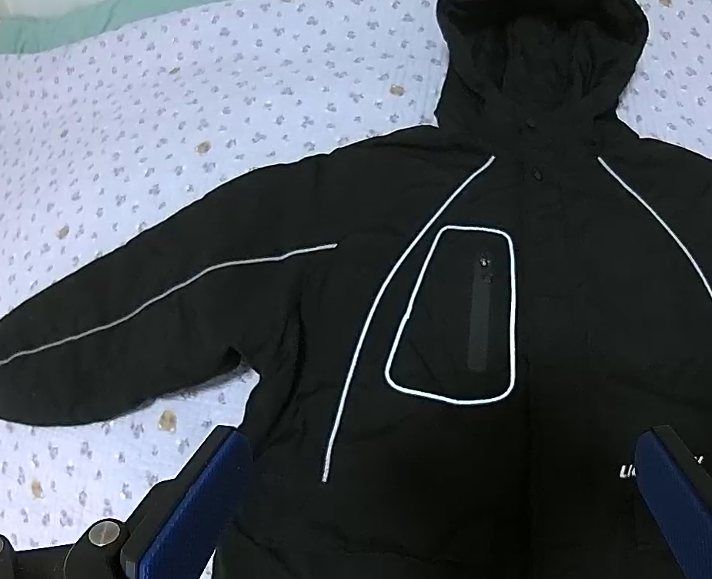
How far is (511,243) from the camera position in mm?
425

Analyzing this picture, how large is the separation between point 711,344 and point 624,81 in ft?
1.08

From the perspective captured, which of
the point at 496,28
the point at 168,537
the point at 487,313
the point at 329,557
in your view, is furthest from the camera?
the point at 496,28

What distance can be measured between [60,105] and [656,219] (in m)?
0.94

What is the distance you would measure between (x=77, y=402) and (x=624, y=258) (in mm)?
568

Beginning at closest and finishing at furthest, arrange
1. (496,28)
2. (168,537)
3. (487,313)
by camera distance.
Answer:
(168,537) → (487,313) → (496,28)

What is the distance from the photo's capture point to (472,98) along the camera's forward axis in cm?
50.6

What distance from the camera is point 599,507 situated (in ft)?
0.97

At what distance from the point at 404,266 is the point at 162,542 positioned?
0.37m

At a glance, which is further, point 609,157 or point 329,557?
point 609,157

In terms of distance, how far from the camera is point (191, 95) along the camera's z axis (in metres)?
0.62

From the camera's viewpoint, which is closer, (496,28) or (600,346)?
(600,346)

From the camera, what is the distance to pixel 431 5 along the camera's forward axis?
0.61 m

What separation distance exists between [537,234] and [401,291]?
143 millimetres

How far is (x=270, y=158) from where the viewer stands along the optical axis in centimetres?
54.5

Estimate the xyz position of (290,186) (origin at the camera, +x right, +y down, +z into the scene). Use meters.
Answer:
(-0.072, -0.108, 0.496)

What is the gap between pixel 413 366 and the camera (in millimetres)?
390

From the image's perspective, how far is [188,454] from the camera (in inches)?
15.81

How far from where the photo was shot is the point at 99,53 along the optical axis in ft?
2.31

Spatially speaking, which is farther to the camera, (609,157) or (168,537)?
(609,157)

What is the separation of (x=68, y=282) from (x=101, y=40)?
0.52 meters

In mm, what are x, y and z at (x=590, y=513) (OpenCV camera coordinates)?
(170, 172, 296)

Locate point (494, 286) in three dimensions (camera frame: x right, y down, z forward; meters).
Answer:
(0.122, -0.003, 0.406)
